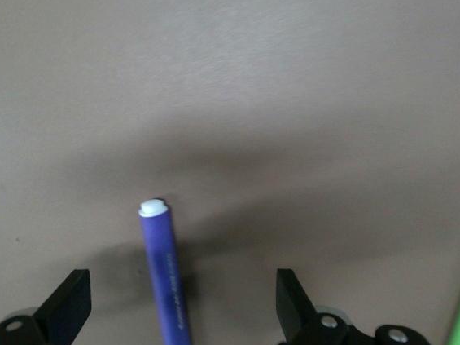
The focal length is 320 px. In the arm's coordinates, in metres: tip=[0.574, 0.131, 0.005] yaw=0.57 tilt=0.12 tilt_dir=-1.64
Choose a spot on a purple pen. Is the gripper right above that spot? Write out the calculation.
Purple pen: at (164, 276)
Spot straight below the gripper: (186, 265)
Offset right in the picture: about -0.011 m
Offset up in the picture: about 0.000 m
Picture right, in the arm's axes = (cos(yaw), sin(yaw)) = (cos(0.57), sin(0.57)) = (0.842, 0.540)
Picture up, in the arm's axes = (-sin(yaw), cos(yaw)) = (-0.540, 0.842)
Move = offset right * picture right + offset up * picture up = -0.011 * (0.842, 0.540) + 0.000 * (-0.540, 0.842) = (-0.009, -0.006) m
Goal = tip + move = (0.574, 0.131) + (-0.009, -0.006) = (0.565, 0.125) m
Distance to move = sqrt((-0.009)^2 + (-0.006)^2) = 0.011 m
Lined up (within 0.02 m)? 0.011 < 0.02, so yes
